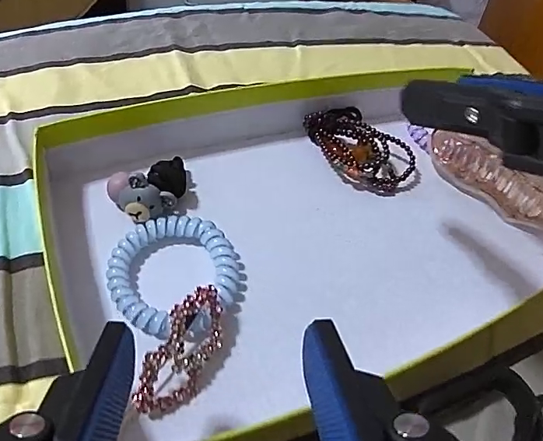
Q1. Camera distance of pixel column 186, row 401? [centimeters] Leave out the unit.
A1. 15.8

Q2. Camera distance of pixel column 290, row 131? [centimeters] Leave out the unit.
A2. 26.0

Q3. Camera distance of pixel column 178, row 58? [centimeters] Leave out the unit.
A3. 29.7

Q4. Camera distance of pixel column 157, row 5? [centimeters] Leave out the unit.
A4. 99.8

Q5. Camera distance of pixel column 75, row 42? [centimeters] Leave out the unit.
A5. 29.5

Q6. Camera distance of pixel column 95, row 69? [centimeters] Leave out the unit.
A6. 27.8

